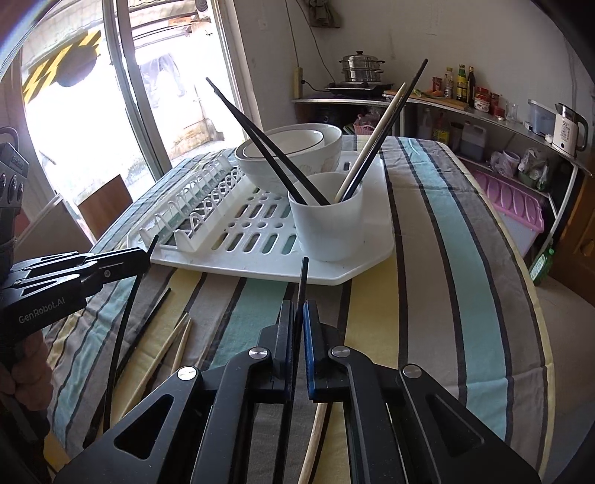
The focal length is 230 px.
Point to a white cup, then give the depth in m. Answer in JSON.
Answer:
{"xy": [327, 227], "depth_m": 0.188}

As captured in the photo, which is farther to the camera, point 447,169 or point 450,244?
point 447,169

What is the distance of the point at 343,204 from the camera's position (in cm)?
17.5

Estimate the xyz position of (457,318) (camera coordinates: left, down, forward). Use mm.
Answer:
(-141, 60, 157)

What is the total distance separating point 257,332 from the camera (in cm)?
18.6

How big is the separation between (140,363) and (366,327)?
219mm

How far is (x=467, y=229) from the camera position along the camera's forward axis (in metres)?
0.226

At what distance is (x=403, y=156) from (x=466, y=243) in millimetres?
246

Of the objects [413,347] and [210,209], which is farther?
[210,209]

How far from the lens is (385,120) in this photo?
169 millimetres

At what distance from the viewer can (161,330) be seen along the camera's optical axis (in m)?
0.197

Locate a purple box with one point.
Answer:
(510, 205)

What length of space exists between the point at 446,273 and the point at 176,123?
292.8 centimetres

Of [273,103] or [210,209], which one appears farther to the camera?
[273,103]

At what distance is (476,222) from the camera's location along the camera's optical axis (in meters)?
0.230

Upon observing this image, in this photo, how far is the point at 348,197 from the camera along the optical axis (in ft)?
0.653

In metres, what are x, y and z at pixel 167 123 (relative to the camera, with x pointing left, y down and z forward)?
(1.489, -1.477, 2.062)

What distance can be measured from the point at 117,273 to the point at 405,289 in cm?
23.4

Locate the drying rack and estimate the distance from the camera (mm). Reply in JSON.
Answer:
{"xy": [260, 268], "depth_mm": 221}

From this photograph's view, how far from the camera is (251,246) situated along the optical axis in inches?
10.09
